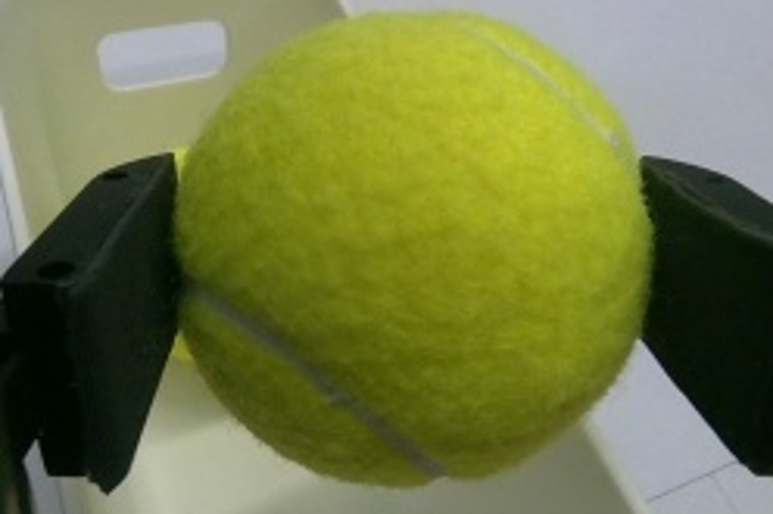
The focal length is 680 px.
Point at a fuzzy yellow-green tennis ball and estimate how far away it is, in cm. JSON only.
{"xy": [412, 232], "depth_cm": 7.8}
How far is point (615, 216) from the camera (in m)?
0.085
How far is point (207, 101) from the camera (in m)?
0.236
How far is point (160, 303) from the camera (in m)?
0.097
